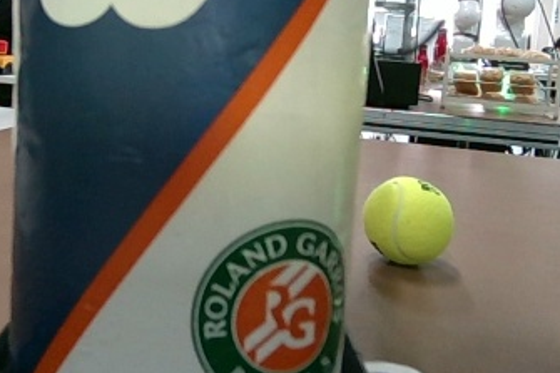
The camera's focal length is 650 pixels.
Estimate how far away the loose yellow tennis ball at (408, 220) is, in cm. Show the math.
Actual span ≈ 6.6 cm
Endpoints: (408, 176), (408, 265)
Apparent span = 265 − 176 = 89 px
Distance from the camera = focal length × actual span / apparent span = 650 × 6.6 / 89 = 48.2 cm
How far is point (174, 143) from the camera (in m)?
0.10
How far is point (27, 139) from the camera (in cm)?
10.7
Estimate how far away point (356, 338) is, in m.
0.36
